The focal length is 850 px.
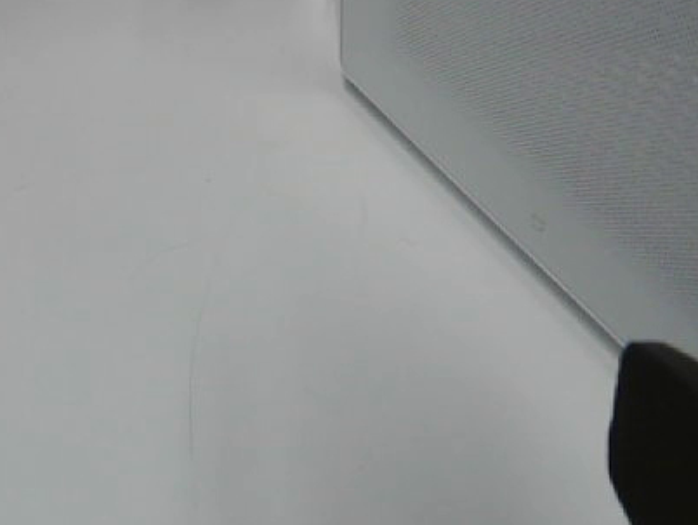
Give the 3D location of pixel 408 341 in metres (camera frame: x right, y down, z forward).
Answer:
(0.029, 0.039, 0.426)

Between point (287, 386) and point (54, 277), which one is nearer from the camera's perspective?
point (287, 386)

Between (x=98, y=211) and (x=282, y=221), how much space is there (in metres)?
0.107

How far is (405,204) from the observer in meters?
0.484

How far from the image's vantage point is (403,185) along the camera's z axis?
493mm

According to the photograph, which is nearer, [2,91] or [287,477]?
[287,477]

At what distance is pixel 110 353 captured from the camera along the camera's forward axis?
0.421 metres

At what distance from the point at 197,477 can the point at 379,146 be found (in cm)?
22.8

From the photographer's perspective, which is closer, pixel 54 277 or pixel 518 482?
pixel 518 482

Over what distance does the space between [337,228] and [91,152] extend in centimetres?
16.4

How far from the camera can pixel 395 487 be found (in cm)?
37.9

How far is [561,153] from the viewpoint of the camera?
392mm

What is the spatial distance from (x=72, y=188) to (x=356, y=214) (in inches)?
6.63

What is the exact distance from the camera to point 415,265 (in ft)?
1.498

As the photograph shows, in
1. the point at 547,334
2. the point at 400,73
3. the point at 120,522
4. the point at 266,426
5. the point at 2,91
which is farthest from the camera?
the point at 2,91

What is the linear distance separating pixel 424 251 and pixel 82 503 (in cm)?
21.2

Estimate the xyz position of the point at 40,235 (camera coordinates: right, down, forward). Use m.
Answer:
(-0.173, -0.015, 0.470)

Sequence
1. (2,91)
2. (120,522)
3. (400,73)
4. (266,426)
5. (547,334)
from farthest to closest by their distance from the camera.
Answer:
1. (2,91)
2. (400,73)
3. (547,334)
4. (266,426)
5. (120,522)

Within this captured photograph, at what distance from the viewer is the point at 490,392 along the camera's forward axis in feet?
1.343

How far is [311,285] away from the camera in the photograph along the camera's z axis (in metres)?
0.447

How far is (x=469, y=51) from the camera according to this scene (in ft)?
1.364

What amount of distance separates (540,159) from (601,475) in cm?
14.2

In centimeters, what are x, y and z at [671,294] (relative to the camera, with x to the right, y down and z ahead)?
(13.3, 1.3, 37.2)
